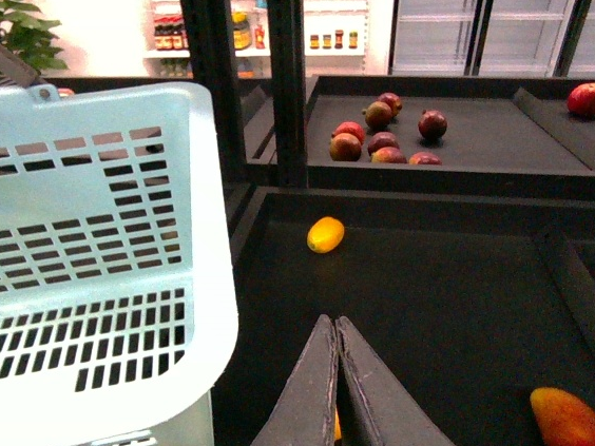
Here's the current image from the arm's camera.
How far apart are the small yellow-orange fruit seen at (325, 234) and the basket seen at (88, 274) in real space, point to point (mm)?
444
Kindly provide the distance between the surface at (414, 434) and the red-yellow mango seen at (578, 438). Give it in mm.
512
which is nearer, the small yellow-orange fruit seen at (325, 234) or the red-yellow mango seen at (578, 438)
red-yellow mango
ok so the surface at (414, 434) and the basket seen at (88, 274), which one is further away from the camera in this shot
basket seen at (88, 274)
